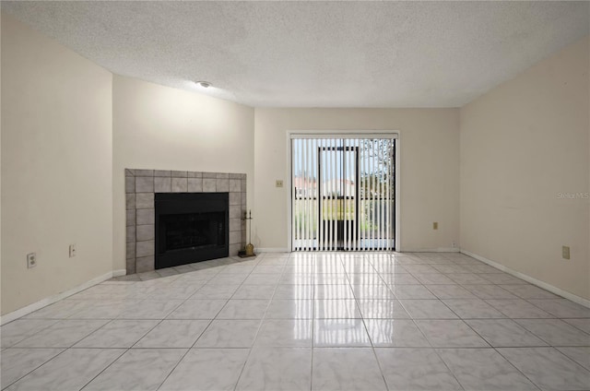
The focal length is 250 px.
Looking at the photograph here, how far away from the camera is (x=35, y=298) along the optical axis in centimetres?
221

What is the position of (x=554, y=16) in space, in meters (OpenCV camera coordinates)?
(2.06, -1.42, 2.01)

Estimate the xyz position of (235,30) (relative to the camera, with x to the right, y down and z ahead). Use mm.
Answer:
(-519, -1437, 2211)

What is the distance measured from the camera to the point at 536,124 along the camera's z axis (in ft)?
9.06

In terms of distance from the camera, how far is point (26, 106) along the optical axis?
7.04 feet

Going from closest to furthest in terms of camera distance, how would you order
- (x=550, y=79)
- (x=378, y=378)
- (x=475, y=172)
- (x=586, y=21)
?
(x=378, y=378)
(x=586, y=21)
(x=550, y=79)
(x=475, y=172)

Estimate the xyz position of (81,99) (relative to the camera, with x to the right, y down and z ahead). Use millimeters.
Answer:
(-2240, -1011, 2658)

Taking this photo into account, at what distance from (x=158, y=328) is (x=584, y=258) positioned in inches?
145

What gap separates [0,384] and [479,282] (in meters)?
3.92

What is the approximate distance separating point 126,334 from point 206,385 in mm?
894

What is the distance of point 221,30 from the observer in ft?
7.27

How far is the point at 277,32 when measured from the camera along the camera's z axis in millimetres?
2225

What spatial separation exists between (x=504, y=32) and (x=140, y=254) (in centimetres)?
449

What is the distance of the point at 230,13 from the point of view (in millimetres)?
2000

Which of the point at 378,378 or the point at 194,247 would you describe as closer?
the point at 378,378

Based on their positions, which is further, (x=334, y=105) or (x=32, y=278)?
(x=334, y=105)

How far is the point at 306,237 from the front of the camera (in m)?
4.34

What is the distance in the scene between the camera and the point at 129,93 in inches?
124

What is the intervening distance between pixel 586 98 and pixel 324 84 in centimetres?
250

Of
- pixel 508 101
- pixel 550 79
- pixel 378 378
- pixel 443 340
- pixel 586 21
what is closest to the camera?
pixel 378 378

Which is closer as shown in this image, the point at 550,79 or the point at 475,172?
the point at 550,79

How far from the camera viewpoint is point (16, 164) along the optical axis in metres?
2.07

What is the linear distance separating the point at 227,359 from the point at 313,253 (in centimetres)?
278
